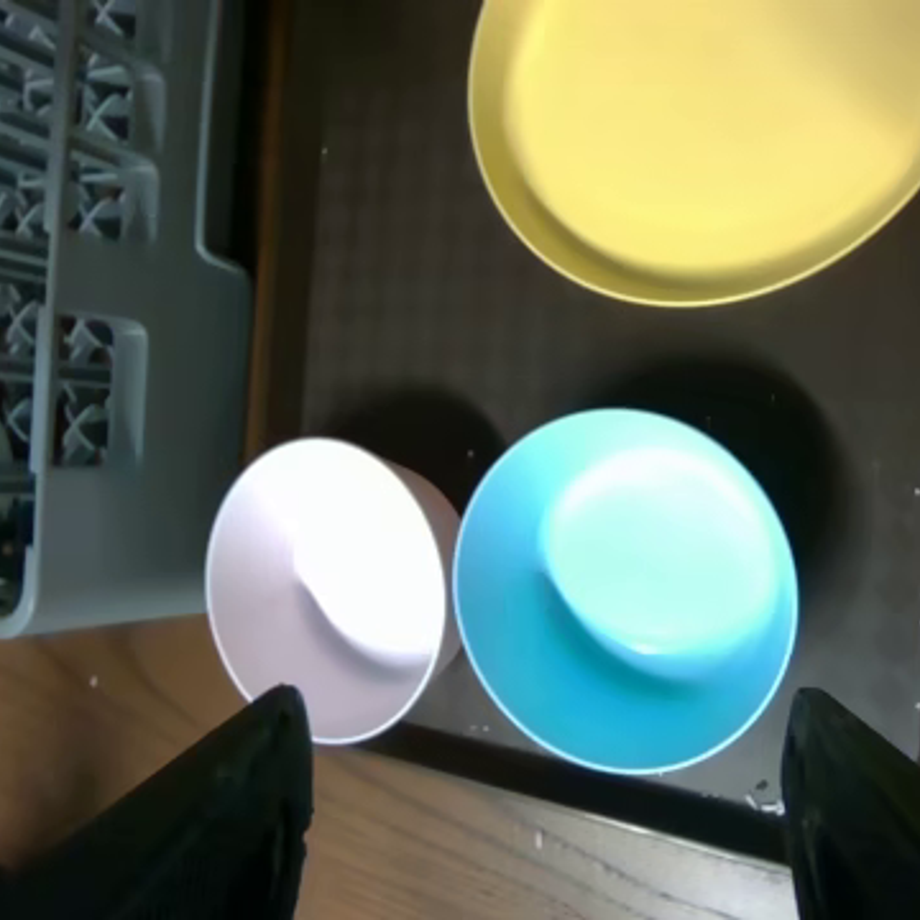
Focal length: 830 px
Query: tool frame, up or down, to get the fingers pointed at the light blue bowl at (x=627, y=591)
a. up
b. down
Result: b
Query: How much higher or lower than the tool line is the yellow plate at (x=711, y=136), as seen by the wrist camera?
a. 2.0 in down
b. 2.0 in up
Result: b
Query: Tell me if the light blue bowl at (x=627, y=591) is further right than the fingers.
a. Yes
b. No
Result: a
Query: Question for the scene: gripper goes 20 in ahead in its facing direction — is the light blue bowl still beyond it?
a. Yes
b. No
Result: b
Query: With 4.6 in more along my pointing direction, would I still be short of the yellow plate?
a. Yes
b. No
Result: a
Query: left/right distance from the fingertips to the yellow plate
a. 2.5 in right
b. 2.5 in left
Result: a
